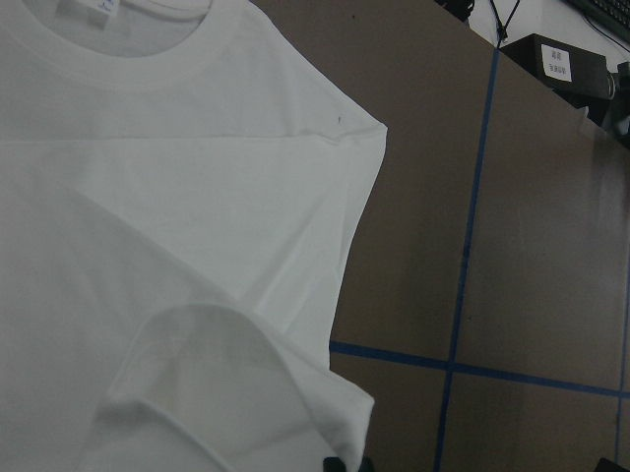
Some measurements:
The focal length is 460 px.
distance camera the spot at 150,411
23.7cm.
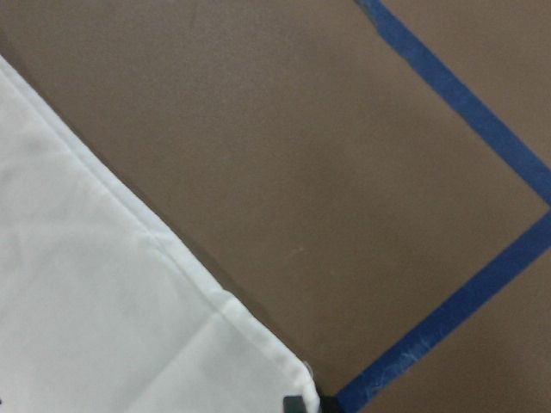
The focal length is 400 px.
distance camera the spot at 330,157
16.6cm.
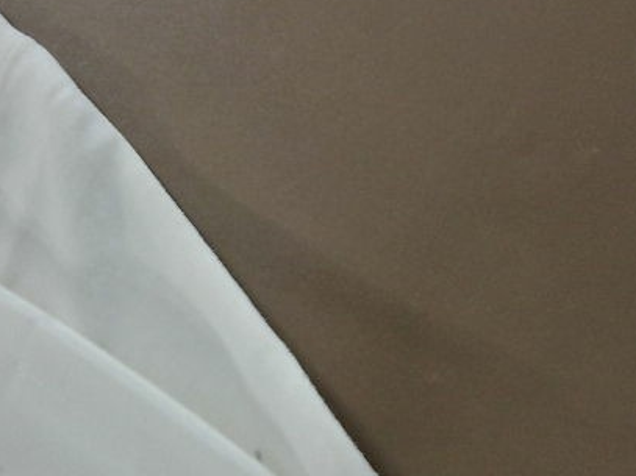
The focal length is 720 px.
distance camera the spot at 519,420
19.0cm.
